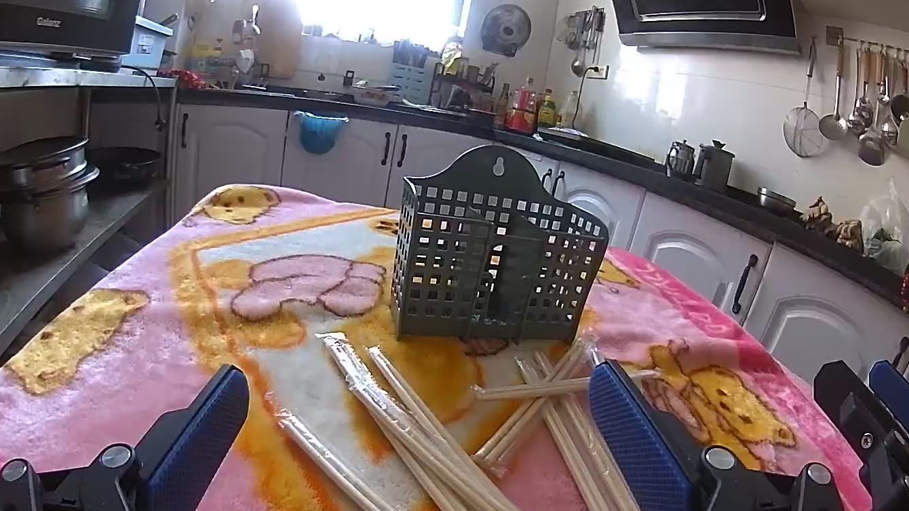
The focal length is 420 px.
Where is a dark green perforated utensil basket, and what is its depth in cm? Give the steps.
Position in the image: (498, 258)
Edge pixels: (497, 338), (503, 147)
Size in pixels = sqrt((503 - 497)^2 + (338 - 147)^2) = 191 px
Physical size ≈ 17.4 cm
Distance = focal length * physical size / size in pixels = 420 * 17.4 / 191 = 38.3 cm
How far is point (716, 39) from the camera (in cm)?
105.8
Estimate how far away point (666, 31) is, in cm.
126.3
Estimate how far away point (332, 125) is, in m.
1.343
